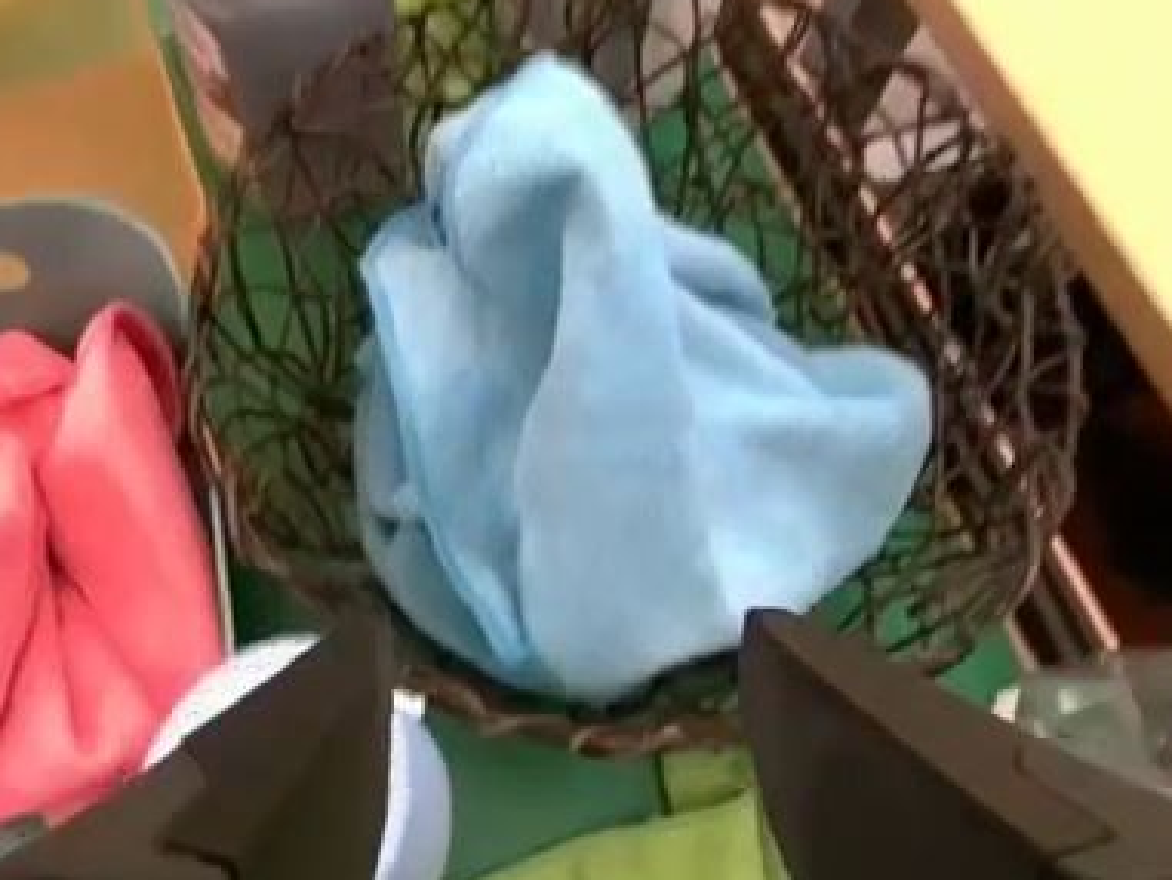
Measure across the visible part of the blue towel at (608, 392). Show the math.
Real span ≈ 18.6 cm
Endpoints: (409, 617), (736, 249)
Span in the image = √((736 - 409)² + (617 - 249)²) = 492 px
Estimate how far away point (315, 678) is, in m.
0.09
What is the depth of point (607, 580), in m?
0.28
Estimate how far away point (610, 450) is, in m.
0.26
